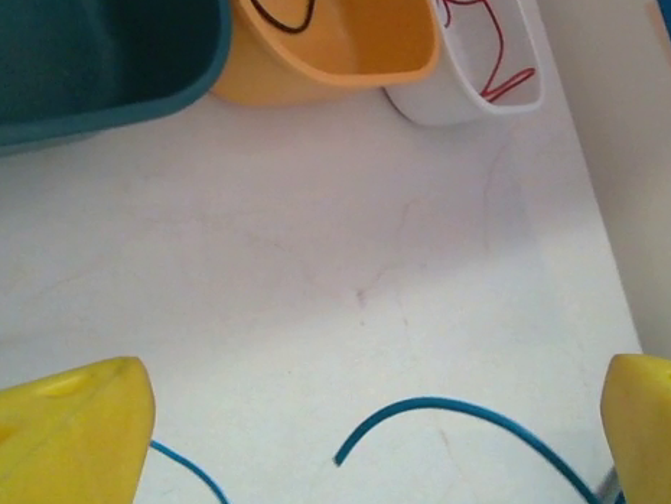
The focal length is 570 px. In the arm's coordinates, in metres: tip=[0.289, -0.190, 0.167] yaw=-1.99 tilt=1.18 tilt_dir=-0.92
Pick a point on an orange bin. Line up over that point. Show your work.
Orange bin: pixel (367, 9)
Going straight down, the gripper lands at: (23, 431)
Error right in the image ≈ 0.129 m
Error up in the image ≈ 0.254 m
Image right, in the arm's axes = (cos(yaw), sin(yaw)) = (cos(-1.99), sin(-1.99)) = (-0.407, -0.913)
Image up, in the arm's axes = (-sin(yaw), cos(yaw)) = (0.913, -0.407)
Move = error right × image right + error up × image up = 0.129 × (-0.407, -0.913) + 0.254 × (0.913, -0.407) = (0.179, -0.221) m
Goal = tip + move = (0.289, -0.190) + (0.179, -0.221) = (0.468, -0.411) m
Distance to move = √(0.179² + (-0.221)²) = 0.284 m
Lined up to begin with (within 0.02 m)? 0.284 ≥ 0.02, so no
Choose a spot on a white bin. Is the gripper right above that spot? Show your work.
White bin: pixel (465, 106)
Going straight down, the gripper lands at: (23, 431)
Error right in the image ≈ 0.198 m
Error up in the image ≈ 0.203 m
Image right, in the arm's axes = (cos(yaw), sin(yaw)) = (cos(-1.99), sin(-1.99)) = (-0.407, -0.913)
Image up, in the arm's axes = (-sin(yaw), cos(yaw)) = (0.913, -0.407)
Move = error right × image right + error up × image up = 0.198 × (-0.407, -0.913) + 0.203 × (0.913, -0.407) = (0.105, -0.263) m
Goal = tip + move = (0.289, -0.190) + (0.105, -0.263) = (0.394, -0.453) m
Distance to move = √(0.105² + (-0.263)²) = 0.283 m
Lined up (within 0.02 m)? 0.283 ≥ 0.02, so no
